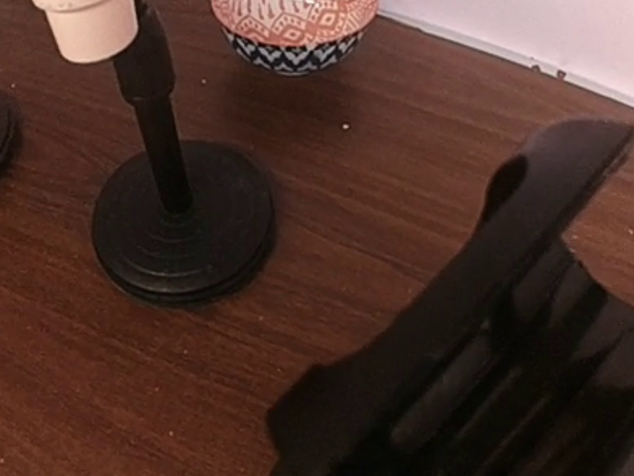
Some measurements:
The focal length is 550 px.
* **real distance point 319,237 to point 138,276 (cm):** 10.7
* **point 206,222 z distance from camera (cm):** 30.2
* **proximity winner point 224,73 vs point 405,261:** point 405,261
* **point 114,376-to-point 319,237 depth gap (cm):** 5.1
